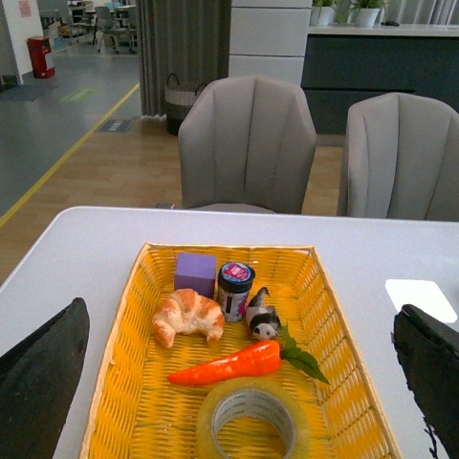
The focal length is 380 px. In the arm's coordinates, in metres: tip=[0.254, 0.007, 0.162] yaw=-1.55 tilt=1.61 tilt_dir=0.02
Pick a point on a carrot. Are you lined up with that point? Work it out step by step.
Carrot: at (262, 359)
Spot straight below the gripper: below the image
Error right in the image ≈ 0.071 m
Error up in the image ≈ 0.253 m
Image right, in the arm's axes = (cos(yaw), sin(yaw)) = (cos(-1.55), sin(-1.55)) = (0.021, -1.000)
Image up, in the arm's axes = (-sin(yaw), cos(yaw)) = (1.000, 0.021)
Move = error right × image right + error up × image up = 0.071 × (0.021, -1.000) + 0.253 × (1.000, 0.021) = (0.254, -0.066) m
Goal = tip + move = (0.254, 0.007) + (0.254, -0.066) = (0.508, -0.059) m
Distance to move = √(0.254² + (-0.066)²) = 0.262 m
Lined up (within 0.02 m)? 0.262 ≥ 0.02, so no
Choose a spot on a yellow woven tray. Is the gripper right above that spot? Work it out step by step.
Yellow woven tray: at (142, 416)
Spot straight below the gripper: below the image
Error right in the image ≈ -0.065 m
Error up in the image ≈ 0.198 m
Image right, in the arm's axes = (cos(yaw), sin(yaw)) = (cos(-1.55), sin(-1.55)) = (0.021, -1.000)
Image up, in the arm's axes = (-sin(yaw), cos(yaw)) = (1.000, 0.021)
Move = error right × image right + error up × image up = -0.065 × (0.021, -1.000) + 0.198 × (1.000, 0.021) = (0.197, 0.069) m
Goal = tip + move = (0.254, 0.007) + (0.197, 0.069) = (0.451, 0.076) m
Distance to move = √(0.197² + 0.069²) = 0.209 m
Lined up (within 0.02 m)? 0.209 ≥ 0.02, so no
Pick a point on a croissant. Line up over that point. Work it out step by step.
Croissant: at (187, 313)
Spot straight below the gripper: below the image
Error right in the image ≈ -0.019 m
Error up in the image ≈ 0.319 m
Image right, in the arm's axes = (cos(yaw), sin(yaw)) = (cos(-1.55), sin(-1.55)) = (0.021, -1.000)
Image up, in the arm's axes = (-sin(yaw), cos(yaw)) = (1.000, 0.021)
Move = error right × image right + error up × image up = -0.019 × (0.021, -1.000) + 0.319 × (1.000, 0.021) = (0.319, 0.026) m
Goal = tip + move = (0.254, 0.007) + (0.319, 0.026) = (0.573, 0.033) m
Distance to move = √(0.319² + 0.026²) = 0.320 m
Already lined up (within 0.02 m)? 0.320 ≥ 0.02, so no
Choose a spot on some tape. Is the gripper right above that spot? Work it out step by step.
Tape: at (251, 397)
Spot straight below the gripper: below the image
Error right in the image ≈ 0.052 m
Error up in the image ≈ 0.196 m
Image right, in the arm's axes = (cos(yaw), sin(yaw)) = (cos(-1.55), sin(-1.55)) = (0.021, -1.000)
Image up, in the arm's axes = (-sin(yaw), cos(yaw)) = (1.000, 0.021)
Move = error right × image right + error up × image up = 0.052 × (0.021, -1.000) + 0.196 × (1.000, 0.021) = (0.197, -0.048) m
Goal = tip + move = (0.254, 0.007) + (0.197, -0.048) = (0.451, -0.041) m
Distance to move = √(0.197² + (-0.048)²) = 0.203 m
Lined up (within 0.02 m)? 0.203 ≥ 0.02, so no
